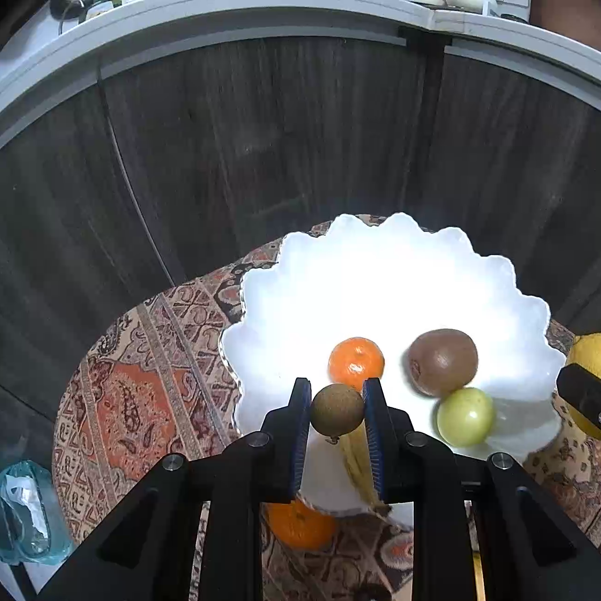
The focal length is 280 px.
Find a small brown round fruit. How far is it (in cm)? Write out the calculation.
Position in the image: (338, 409)
Edges: (316, 431), (357, 390)
Apparent size = √((357 − 316)² + (431 − 390)²) = 58 px
Actual size ≈ 2.3 cm
Distance = focal length × actual size / apparent size = 280 × 2.3 / 58 = 11.1 cm
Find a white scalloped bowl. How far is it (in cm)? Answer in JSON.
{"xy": [386, 278], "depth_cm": 29.5}
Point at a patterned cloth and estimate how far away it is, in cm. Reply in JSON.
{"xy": [132, 393], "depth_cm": 22.3}
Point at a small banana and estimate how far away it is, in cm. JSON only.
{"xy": [361, 463], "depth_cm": 15.6}
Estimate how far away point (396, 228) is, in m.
0.291
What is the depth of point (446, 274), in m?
0.285
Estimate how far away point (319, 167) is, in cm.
37.2
